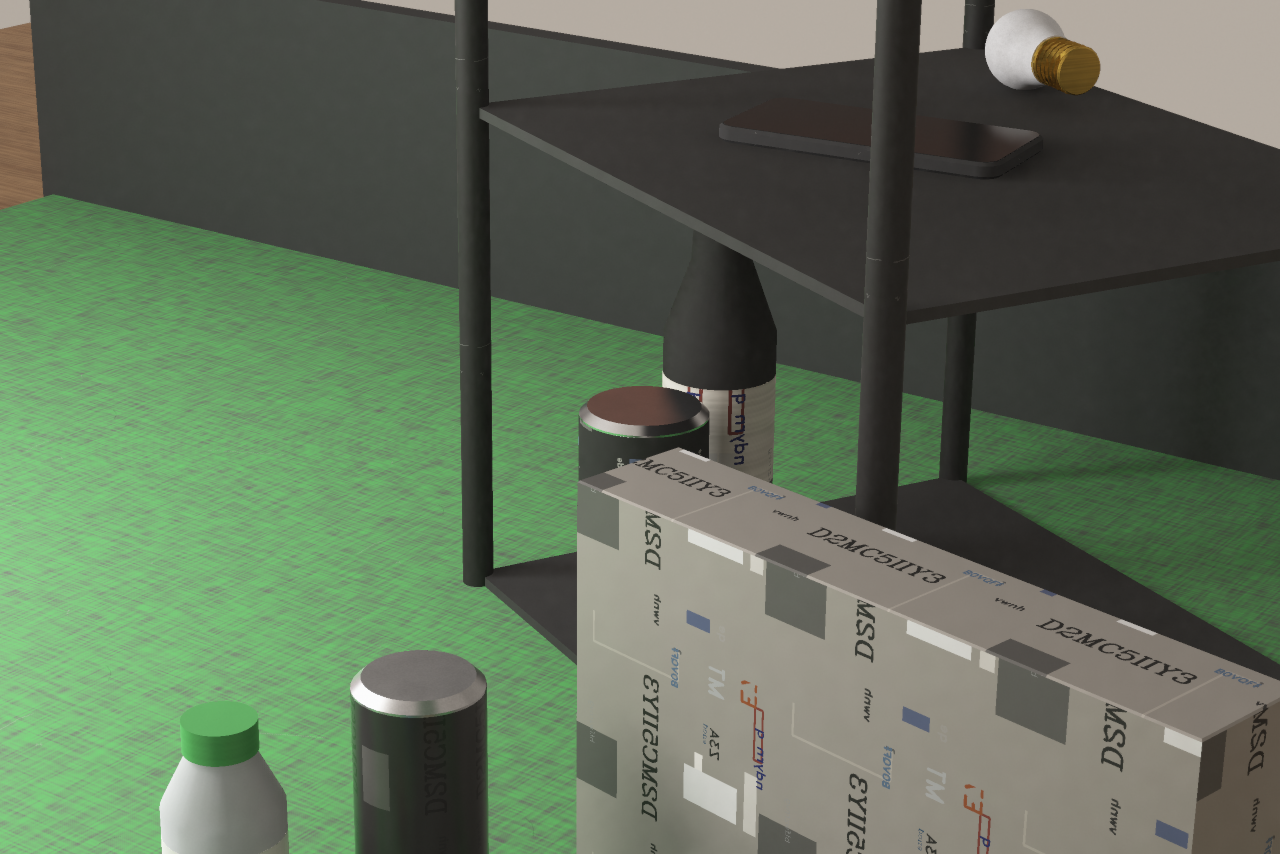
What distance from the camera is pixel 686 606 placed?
1.020m

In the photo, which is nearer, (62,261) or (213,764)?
(213,764)

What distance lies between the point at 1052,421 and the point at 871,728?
732 millimetres

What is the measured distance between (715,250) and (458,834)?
1.414ft

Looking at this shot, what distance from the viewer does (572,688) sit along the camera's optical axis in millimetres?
1310

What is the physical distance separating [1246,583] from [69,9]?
3.557 feet

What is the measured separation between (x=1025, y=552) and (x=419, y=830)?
545mm

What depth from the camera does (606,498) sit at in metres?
1.040

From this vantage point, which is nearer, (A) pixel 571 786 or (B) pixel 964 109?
(A) pixel 571 786

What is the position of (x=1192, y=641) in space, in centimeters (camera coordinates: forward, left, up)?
(135.6, -28.5, -11.1)

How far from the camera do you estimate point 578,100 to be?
1.347 metres

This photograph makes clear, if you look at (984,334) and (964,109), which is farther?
(984,334)

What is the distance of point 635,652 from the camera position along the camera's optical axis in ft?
3.444

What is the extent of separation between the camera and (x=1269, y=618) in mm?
1396

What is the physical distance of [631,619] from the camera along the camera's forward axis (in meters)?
1.046

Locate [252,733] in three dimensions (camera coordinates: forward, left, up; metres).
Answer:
(1.010, 0.149, -0.118)

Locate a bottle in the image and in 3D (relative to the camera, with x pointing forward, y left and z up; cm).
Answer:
(223, 787), at (100.7, 16.0, -13.8)

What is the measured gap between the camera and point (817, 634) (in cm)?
96.9
